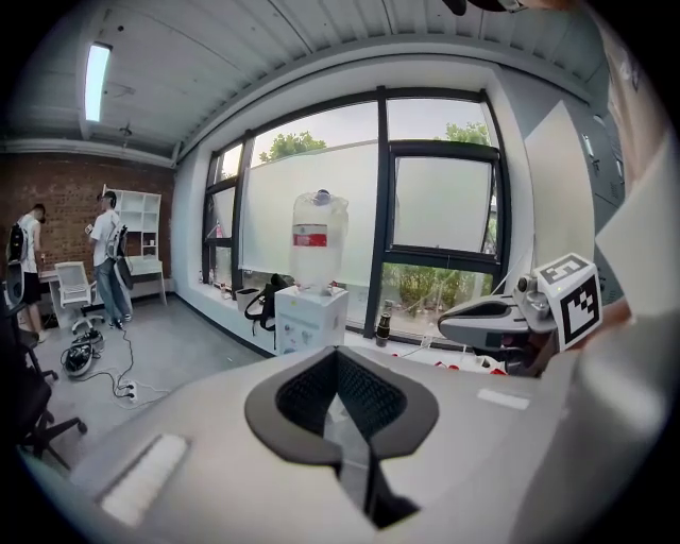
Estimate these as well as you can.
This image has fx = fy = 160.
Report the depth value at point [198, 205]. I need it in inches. 76.3 inches
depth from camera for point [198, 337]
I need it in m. 1.468 metres
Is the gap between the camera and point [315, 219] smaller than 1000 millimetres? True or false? True
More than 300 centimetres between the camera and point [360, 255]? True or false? False
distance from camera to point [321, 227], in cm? 69.2 centimetres
